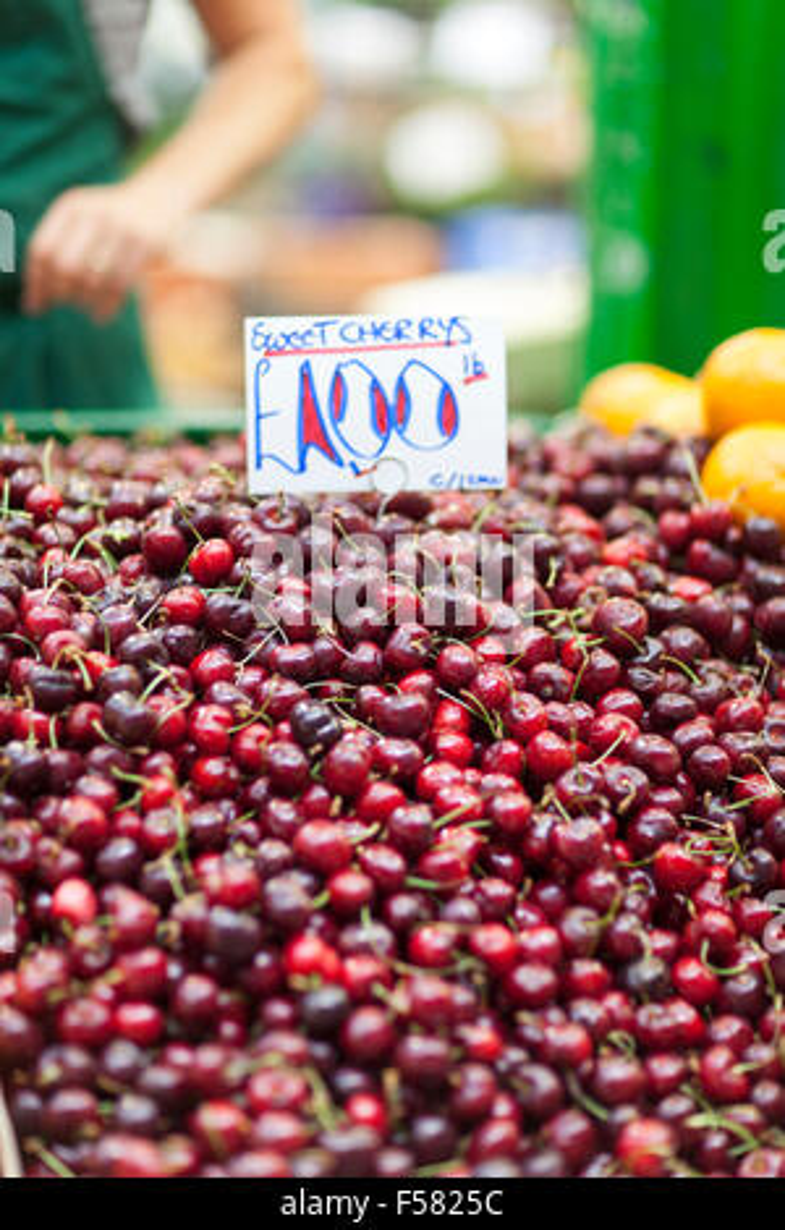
> the depth at the orange fruit @ (x=645, y=401)? No need to be exact. Answer in a sentence.
The orange fruit @ (x=645, y=401) sits about 46 inches away.
> Determine the distance from the orange fruit @ (x=645, y=401) to the handwritten price sign @ (x=375, y=404). No need to be exact. Answer in a sentence.
The distance is about 11 inches.
> Is the handwritten price sign @ (x=375, y=404) out past 20 inches from the camera? True or false?
true
> Are the camera and the spot at pixel (x=699, y=707) separated by more than 70 inches? True or false?
false
